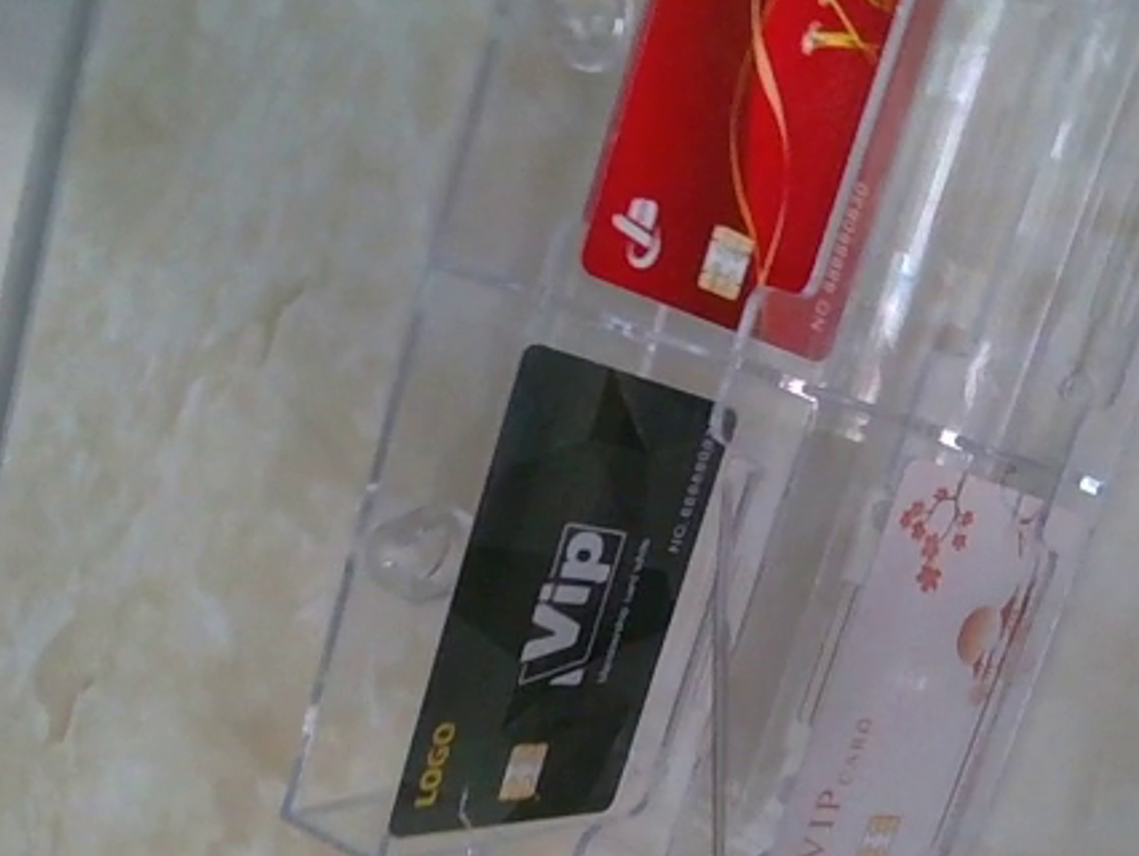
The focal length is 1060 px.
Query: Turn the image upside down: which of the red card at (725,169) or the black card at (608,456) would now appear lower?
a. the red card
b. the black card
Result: a
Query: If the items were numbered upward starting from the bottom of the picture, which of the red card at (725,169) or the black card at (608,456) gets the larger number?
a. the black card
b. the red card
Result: b
